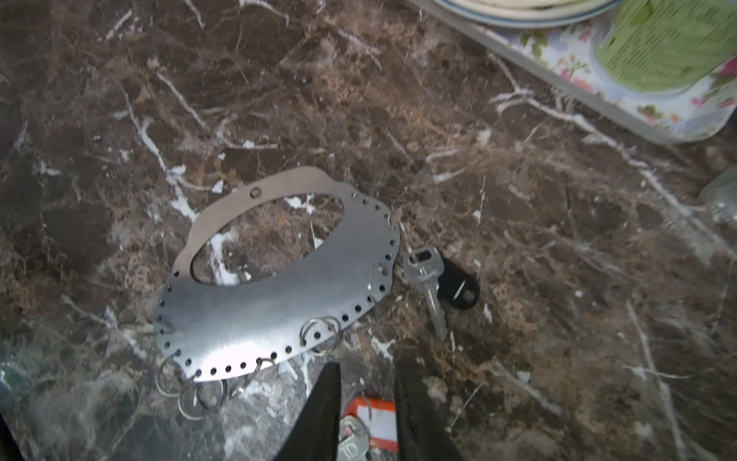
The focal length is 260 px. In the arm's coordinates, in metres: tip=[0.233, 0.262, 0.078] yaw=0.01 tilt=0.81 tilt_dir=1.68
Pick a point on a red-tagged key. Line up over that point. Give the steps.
Red-tagged key: at (372, 423)
Where the gripper would land: (376, 355)
Offset right in the picture ~ -0.003 m
Offset up in the picture ~ -0.033 m
Picture right, in the arm's axes = (cos(yaw), sin(yaw)) = (cos(0.01), sin(0.01)) = (1.000, 0.010)
Picture up, in the arm's axes = (-sin(yaw), cos(yaw)) = (-0.010, 1.000)
Move = offset right * picture right + offset up * picture up = -0.003 * (1.000, 0.010) + (-0.033) * (-0.010, 1.000) = (-0.003, -0.033) m
Goal = tip + move = (0.233, 0.262) + (-0.003, -0.033) = (0.230, 0.229) m
Length of the move = sqrt((-0.003)**2 + (-0.033)**2) = 0.033 m
Lined up already (within 0.02 m)? 0.033 >= 0.02, so no
